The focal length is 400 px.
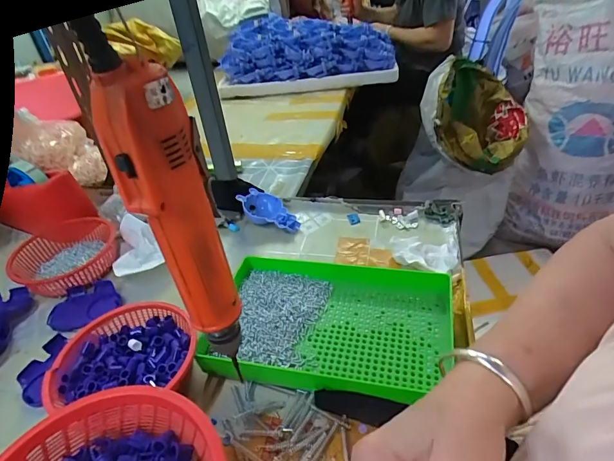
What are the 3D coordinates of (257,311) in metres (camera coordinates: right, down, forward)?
(-0.055, 0.090, 0.439)

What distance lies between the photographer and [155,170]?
18.4 centimetres

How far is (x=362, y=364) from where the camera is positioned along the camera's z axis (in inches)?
15.07

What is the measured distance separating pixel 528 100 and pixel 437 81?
385mm

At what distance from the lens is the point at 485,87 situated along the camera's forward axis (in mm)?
1304

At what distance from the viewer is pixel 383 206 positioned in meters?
0.60

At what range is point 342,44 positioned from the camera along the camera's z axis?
1143 millimetres

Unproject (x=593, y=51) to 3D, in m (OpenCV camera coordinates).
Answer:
(0.790, -0.493, 1.093)

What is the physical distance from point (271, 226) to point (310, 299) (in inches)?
6.83

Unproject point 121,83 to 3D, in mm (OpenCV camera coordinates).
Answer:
(-77, -61, 164)

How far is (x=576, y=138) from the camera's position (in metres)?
1.20

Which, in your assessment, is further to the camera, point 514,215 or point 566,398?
point 514,215

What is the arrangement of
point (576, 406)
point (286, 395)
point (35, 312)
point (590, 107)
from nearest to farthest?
point (576, 406) < point (286, 395) < point (35, 312) < point (590, 107)

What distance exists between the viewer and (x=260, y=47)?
1.14 m

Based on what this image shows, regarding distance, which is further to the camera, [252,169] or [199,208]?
[252,169]

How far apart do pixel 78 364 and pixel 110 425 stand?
0.10m

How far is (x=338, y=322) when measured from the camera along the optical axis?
424mm

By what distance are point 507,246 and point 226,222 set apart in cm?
123.2

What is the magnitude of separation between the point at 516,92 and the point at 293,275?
2.28m

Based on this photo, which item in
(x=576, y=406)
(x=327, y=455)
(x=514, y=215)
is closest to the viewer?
(x=576, y=406)

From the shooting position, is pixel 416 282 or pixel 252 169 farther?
pixel 252 169

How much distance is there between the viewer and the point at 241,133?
0.99 m

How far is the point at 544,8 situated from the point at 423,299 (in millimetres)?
1173
